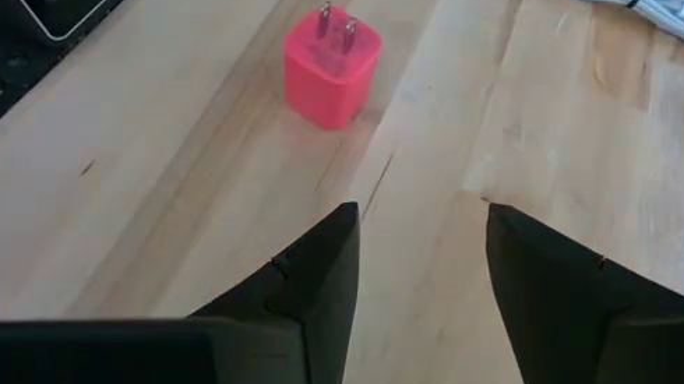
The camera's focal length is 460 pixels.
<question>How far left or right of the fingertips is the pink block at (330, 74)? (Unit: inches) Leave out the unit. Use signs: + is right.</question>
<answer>-1.3</answer>
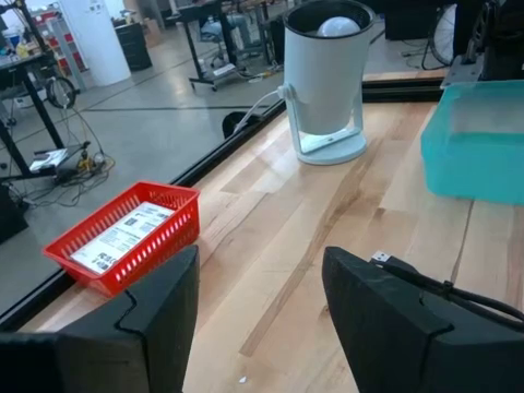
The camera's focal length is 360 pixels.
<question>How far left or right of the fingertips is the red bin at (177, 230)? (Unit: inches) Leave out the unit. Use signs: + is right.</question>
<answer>-3.3</answer>
